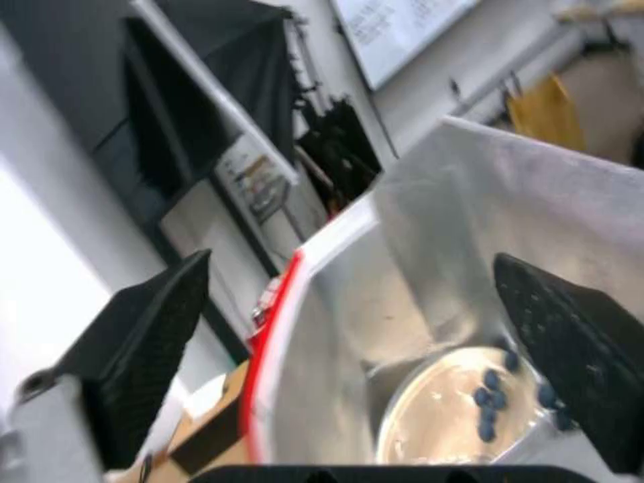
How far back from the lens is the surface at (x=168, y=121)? 0.957 metres
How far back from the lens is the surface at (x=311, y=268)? 0.364 metres
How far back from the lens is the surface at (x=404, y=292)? 0.394 metres
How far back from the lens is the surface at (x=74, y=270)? 0.792 metres
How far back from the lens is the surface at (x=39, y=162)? 0.766 metres
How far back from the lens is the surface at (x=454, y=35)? 2.587 metres
